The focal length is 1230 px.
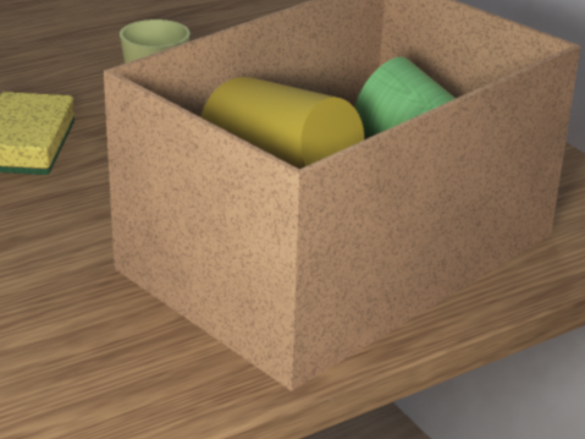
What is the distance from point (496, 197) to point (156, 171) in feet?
0.854

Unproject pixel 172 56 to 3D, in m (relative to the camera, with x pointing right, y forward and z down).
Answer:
(-0.089, 0.909, -0.121)

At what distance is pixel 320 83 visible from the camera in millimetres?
1044

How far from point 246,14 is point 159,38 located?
0.255m

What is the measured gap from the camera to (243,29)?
95.1 centimetres

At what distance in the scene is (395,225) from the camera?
0.851 m

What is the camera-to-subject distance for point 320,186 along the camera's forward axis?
77.3cm

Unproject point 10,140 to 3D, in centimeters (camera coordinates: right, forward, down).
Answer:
(-24.9, 108.0, -7.0)

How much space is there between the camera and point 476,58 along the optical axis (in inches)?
39.65

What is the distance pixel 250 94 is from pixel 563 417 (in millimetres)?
786

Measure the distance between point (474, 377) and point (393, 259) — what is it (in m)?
0.828

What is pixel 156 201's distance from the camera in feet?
2.893

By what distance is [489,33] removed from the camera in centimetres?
98.9

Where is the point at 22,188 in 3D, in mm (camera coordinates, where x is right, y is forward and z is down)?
(-234, 1062, -26)

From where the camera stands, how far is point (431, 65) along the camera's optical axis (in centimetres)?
104.6

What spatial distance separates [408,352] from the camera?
0.882 metres
